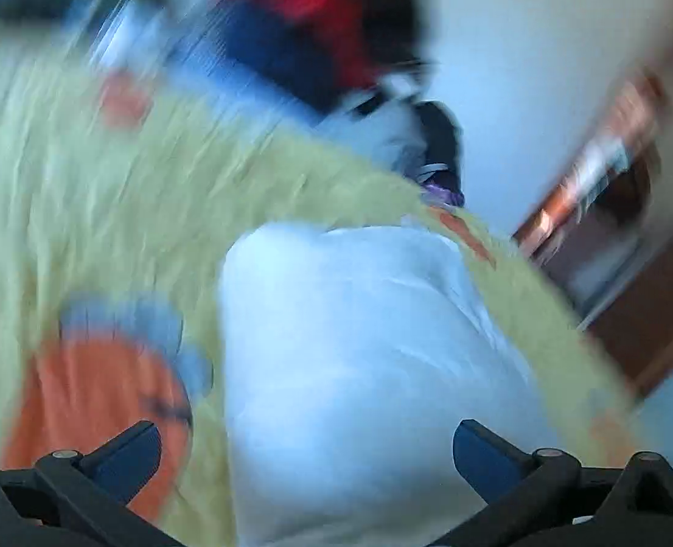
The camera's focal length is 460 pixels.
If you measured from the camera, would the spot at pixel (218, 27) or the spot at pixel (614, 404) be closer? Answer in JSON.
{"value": "spot at pixel (614, 404)"}
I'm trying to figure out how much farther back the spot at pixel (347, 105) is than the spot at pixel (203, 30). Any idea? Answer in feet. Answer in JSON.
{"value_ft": 1.1}
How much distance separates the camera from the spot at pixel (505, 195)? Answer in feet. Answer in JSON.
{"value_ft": 7.1}
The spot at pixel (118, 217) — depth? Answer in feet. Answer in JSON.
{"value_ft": 1.1}
